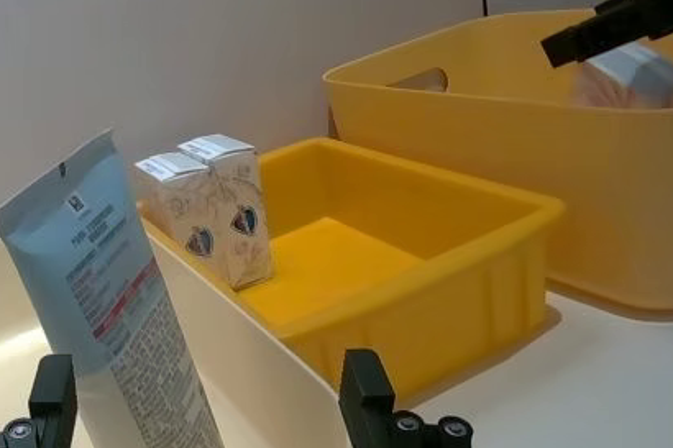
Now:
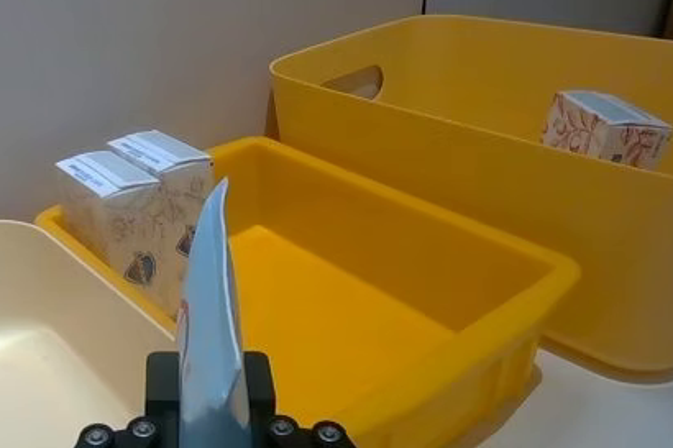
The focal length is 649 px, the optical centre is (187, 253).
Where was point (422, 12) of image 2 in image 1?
[484, 15]
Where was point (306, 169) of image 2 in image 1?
[353, 158]
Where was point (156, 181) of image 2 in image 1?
[206, 167]
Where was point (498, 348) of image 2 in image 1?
[465, 268]
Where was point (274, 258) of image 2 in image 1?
[335, 241]
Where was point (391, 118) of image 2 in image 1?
[412, 101]
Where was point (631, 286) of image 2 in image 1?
[624, 221]
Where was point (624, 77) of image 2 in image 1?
out of view
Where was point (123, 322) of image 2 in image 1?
[173, 273]
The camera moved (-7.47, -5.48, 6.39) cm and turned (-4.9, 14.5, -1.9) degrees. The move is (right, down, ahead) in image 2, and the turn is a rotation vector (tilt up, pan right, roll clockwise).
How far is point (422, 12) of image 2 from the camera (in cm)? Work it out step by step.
In image 1: (484, 15)
Lens distortion: small
With the camera's turn undone = (484, 15) rotated by (4.9, -14.5, 1.9) degrees = (317, -21)
Parallax in x = 317 - 422 = -105 px
Pixels from centre = 317 - 187 = 130 px
Depth = (focal length * move right - pixels from centre * move ahead) / parallax = (649 * (-7.47) - 130 * 6.39) / (-105) = (-4848.03 - 830.7) / (-105) = -5678.73 / (-105) = 54.1 cm
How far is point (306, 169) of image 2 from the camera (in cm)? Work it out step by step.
In image 1: (353, 158)
Lens distortion: small
With the camera's turn undone = (353, 158) rotated by (4.9, -14.5, 1.9) degrees = (190, 107)
Parallax in x = 190 - 306 = -116 px
Pixels from centre = 190 - 187 = 3 px
Depth = (focal length * move right - pixels from centre * move ahead) / parallax = (649 * (-7.47) - 3 * 6.39) / (-116) = (-4848.03 - 19.17) / (-116) = -4867.2 / (-116) = 42.0 cm
